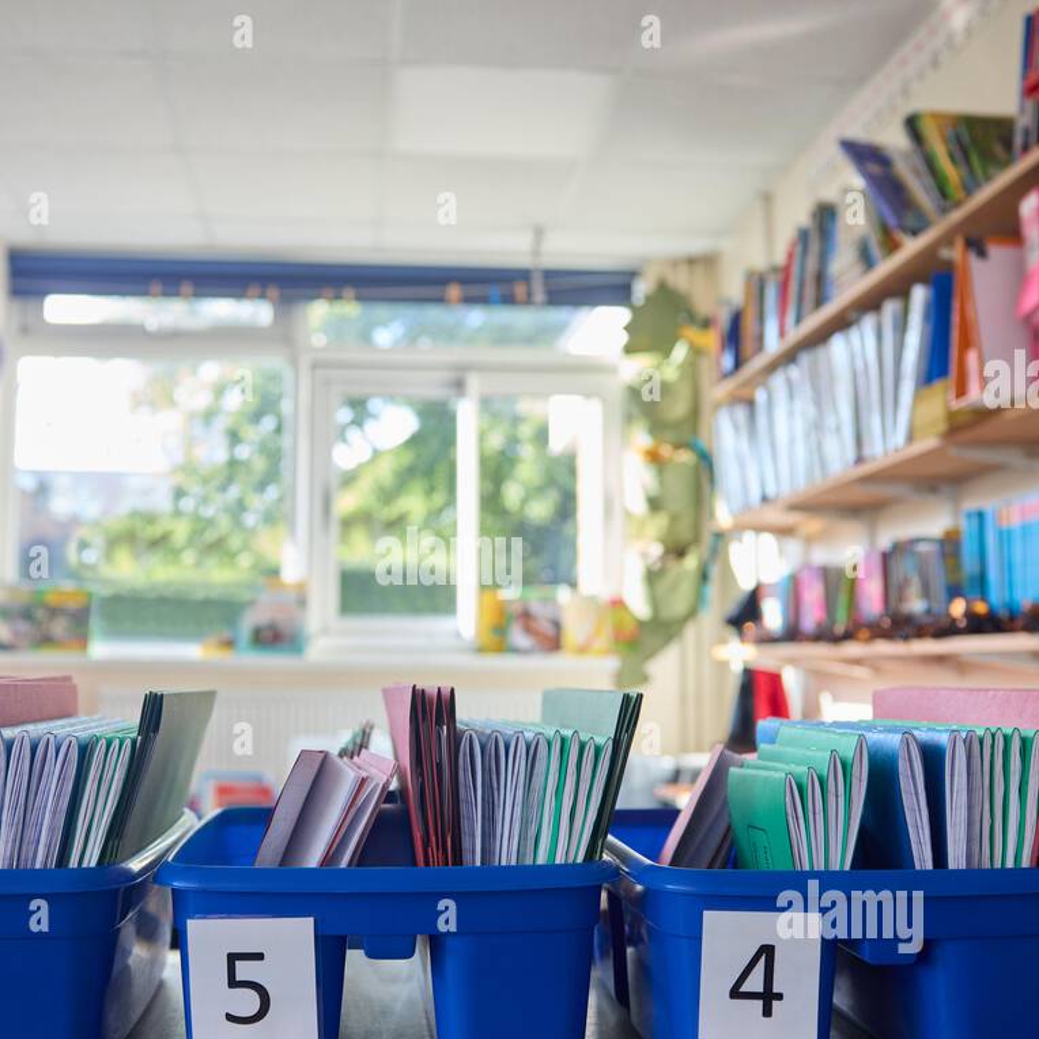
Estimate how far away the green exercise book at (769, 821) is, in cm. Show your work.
Edge pixels: (769, 762), (769, 870)
Real span ≈ 7.3 cm
Span in pixels = 870 − 762 = 108 px
Focal length ≈ 1090 px
Depth = focal length × real span / span in pixels = 1090 × 7.3 / 108 = 73.7 cm
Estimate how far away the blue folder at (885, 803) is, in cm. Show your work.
Edge pixels: (757, 746), (918, 746)
Real span ≈ 11.2 cm
Span in pixels = 918 − 757 = 161 px
Depth = focal length × real span / span in pixels = 1090 × 11.2 / 161 = 75.8 cm
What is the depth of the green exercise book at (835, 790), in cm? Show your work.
Edge pixels: (819, 723), (819, 868)
Real span ≈ 9.5 cm
Span in pixels = 868 − 723 = 145 px
Depth = focal length × real span / span in pixels = 1090 × 9.5 / 145 = 71.4 cm
